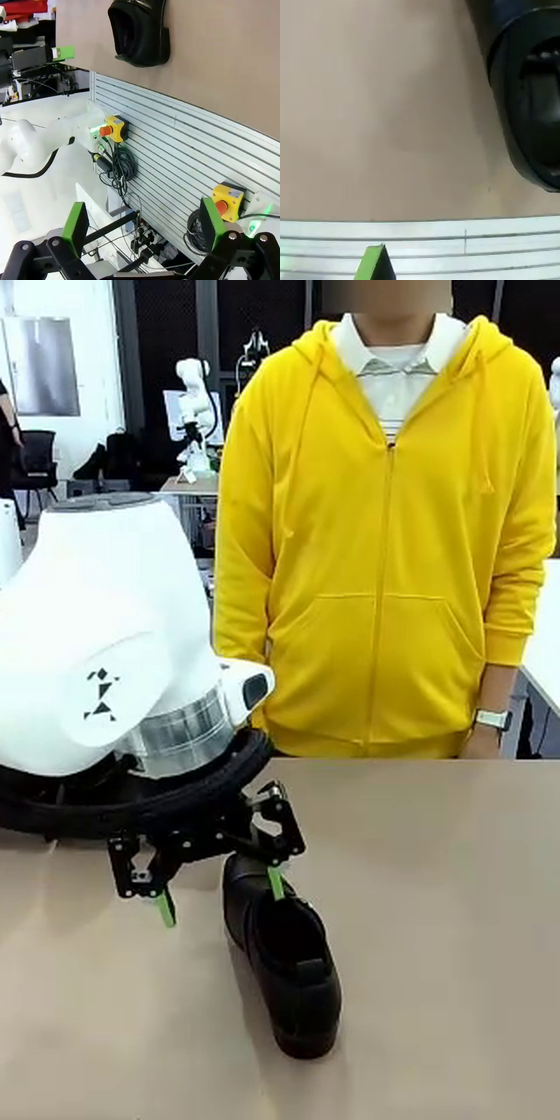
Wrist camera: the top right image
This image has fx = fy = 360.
The surface at (x=447, y=113) has a depth from the camera of 295 mm.
The surface at (x=327, y=216) has a depth from the camera of 323 mm.
The shoe near (x=538, y=35) has a depth from the camera of 184 mm.
